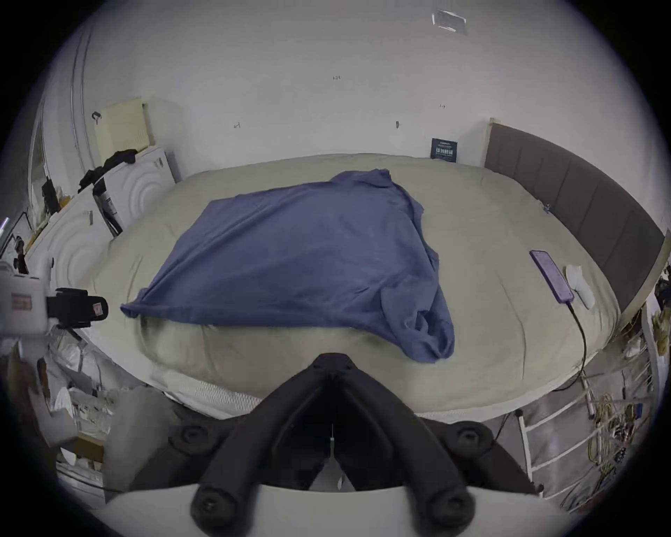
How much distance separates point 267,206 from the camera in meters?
0.503

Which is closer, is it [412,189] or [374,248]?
[374,248]

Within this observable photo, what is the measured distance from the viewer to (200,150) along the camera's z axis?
1038 millimetres

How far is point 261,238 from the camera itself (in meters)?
0.412

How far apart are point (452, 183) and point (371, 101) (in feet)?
2.262

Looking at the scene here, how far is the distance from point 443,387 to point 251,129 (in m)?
1.434

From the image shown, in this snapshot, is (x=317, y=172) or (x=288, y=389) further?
(x=317, y=172)

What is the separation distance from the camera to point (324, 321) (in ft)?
0.873

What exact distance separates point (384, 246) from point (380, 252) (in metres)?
0.020

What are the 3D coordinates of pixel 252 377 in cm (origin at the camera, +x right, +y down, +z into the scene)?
(-10.7, 13.9, 21.8)

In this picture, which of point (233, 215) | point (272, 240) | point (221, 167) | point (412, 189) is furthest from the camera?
point (221, 167)

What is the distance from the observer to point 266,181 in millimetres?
699

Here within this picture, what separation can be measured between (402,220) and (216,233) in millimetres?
450

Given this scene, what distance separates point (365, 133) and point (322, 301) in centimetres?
109.3

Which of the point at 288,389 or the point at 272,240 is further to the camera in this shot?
the point at 272,240

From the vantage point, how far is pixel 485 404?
17.3 cm

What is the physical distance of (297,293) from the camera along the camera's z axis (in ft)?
0.988

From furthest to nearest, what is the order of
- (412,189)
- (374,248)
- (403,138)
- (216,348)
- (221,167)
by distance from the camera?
(221,167), (403,138), (412,189), (374,248), (216,348)

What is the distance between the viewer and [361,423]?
63 millimetres

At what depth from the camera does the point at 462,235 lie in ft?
1.302

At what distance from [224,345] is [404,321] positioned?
0.808ft

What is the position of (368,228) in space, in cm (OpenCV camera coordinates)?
(6.9, -8.5, 41.2)

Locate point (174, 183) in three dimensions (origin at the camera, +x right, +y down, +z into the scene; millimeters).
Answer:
(-1206, -641, 1072)
